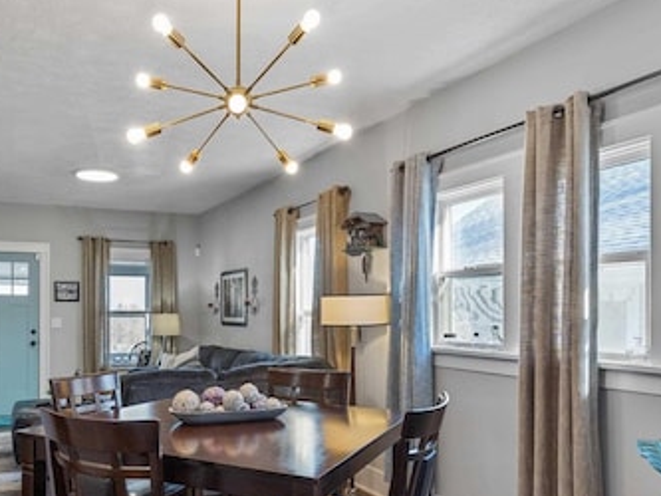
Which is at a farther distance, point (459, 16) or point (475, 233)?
point (475, 233)

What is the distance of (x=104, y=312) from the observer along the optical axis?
6836 mm

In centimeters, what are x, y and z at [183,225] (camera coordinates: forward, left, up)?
(767, 197, 30)

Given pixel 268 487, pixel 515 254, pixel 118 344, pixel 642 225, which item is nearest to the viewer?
pixel 268 487

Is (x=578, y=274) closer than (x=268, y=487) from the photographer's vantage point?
No

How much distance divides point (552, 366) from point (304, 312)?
9.07 feet

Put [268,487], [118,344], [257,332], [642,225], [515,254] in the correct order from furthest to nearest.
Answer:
[118,344] → [257,332] → [515,254] → [642,225] → [268,487]

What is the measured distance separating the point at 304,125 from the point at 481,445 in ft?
7.96

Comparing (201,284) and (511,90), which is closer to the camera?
(511,90)

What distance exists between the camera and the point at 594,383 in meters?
2.73

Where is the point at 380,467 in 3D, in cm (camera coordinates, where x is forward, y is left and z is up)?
(410, -33, -154)

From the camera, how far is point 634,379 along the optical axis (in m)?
2.68

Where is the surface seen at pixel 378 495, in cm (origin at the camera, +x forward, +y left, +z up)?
(407, -32, -173)

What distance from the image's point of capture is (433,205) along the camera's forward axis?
3.78 meters

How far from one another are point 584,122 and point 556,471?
1546 mm

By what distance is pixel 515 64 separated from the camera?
132 inches

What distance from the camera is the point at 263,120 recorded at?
4201 millimetres

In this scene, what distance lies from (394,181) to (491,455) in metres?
1.76

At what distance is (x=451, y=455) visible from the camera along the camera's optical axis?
3535 mm

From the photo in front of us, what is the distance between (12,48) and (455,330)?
2.94 metres

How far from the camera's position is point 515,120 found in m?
3.32

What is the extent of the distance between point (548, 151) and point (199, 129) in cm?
240

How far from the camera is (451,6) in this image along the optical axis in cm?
283
